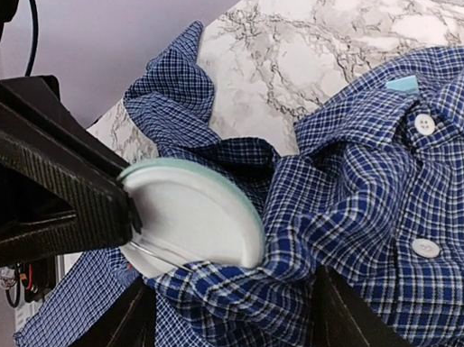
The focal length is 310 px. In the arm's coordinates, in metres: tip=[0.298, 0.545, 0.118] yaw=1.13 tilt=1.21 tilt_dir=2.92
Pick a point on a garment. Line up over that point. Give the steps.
Garment: pixel (377, 181)
Where the gripper would land: (232, 289)
Error right in the picture ~ 0.054 m
Error up in the picture ~ 0.036 m
Picture right, in the arm's axes = (cos(yaw), sin(yaw)) = (cos(1.13), sin(1.13)) = (0.427, 0.904)
Picture up, in the arm's axes = (-sin(yaw), cos(yaw)) = (-0.904, 0.427)
Move = error right * picture right + error up * picture up = 0.054 * (0.427, 0.904) + 0.036 * (-0.904, 0.427) = (-0.009, 0.064) m
Goal = tip + move = (0.298, 0.545) + (-0.009, 0.064) = (0.289, 0.609) m
Distance to move = sqrt((-0.009)**2 + 0.064**2) = 0.065 m
Lined up before moving (within 0.02 m)? 0.065 >= 0.02, so no
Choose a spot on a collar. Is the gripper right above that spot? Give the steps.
Collar: pixel (462, 85)
Where the gripper would land: (232, 289)
Error right in the picture ~ 0.118 m
Error up in the picture ~ 0.083 m
Picture right, in the arm's axes = (cos(yaw), sin(yaw)) = (cos(1.13), sin(1.13)) = (0.427, 0.904)
Picture up, in the arm's axes = (-sin(yaw), cos(yaw)) = (-0.904, 0.427)
Move = error right * picture right + error up * picture up = 0.118 * (0.427, 0.904) + 0.083 * (-0.904, 0.427) = (-0.025, 0.142) m
Goal = tip + move = (0.298, 0.545) + (-0.025, 0.142) = (0.273, 0.687) m
Distance to move = sqrt((-0.025)**2 + 0.142**2) = 0.144 m
Lined up (within 0.02 m)? 0.144 >= 0.02, so no
